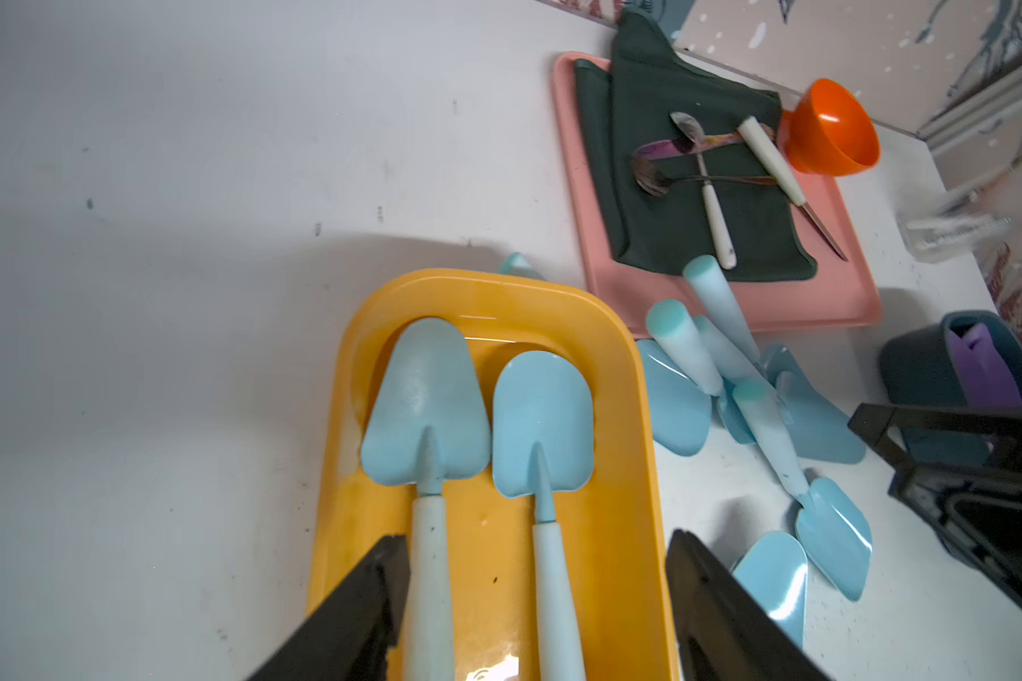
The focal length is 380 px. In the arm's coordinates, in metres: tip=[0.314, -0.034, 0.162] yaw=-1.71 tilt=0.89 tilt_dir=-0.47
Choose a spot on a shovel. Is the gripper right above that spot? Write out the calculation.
Shovel: pixel (426, 438)
Spot straight below the gripper: (450, 512)
Offset right in the picture ≈ -0.015 m
Offset up in the picture ≈ 0.037 m
Picture right, in the arm's axes = (cos(yaw), sin(yaw)) = (cos(-1.71), sin(-1.71)) = (-0.139, -0.990)
Picture up, in the arm's axes = (-sin(yaw), cos(yaw)) = (0.990, -0.139)
Move = offset right · picture right + offset up · picture up = -0.015 · (-0.139, -0.990) + 0.037 · (0.990, -0.139) = (0.039, 0.010) m
Goal = tip + move = (0.314, -0.034) + (0.039, 0.010) = (0.353, -0.024) m
Distance to move = √(0.039² + 0.010²) = 0.040 m
Lined up (within 0.02 m)? 0.040 ≥ 0.02, so no
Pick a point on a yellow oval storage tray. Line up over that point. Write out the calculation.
Yellow oval storage tray: pixel (512, 315)
Spot straight below the gripper: (450, 512)
Offset right in the picture ≈ 0.027 m
Offset up in the picture ≈ 0.107 m
Picture right, in the arm's axes = (cos(yaw), sin(yaw)) = (cos(-1.71), sin(-1.71)) = (-0.139, -0.990)
Picture up, in the arm's axes = (-sin(yaw), cos(yaw)) = (0.990, -0.139)
Move = offset right · picture right + offset up · picture up = 0.027 · (-0.139, -0.990) + 0.107 · (0.990, -0.139) = (0.102, -0.042) m
Goal = tip + move = (0.314, -0.034) + (0.102, -0.042) = (0.416, -0.076) m
Distance to move = √(0.102² + (-0.042)²) = 0.110 m
Lined up before the move (within 0.02 m)? 0.110 ≥ 0.02, so no
